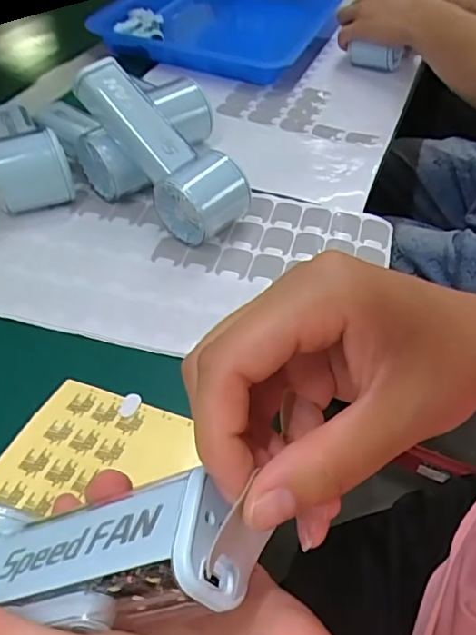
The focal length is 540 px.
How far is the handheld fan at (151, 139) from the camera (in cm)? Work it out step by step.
Opposite edges: (104, 57), (222, 229)
Real size ≈ 16.5 cm
Apparent size = √((222 − 104)² + (229 − 57)²) = 209 px
Depth = focal length × real size / apparent size = 540 × 16.5 / 209 = 42.6 cm
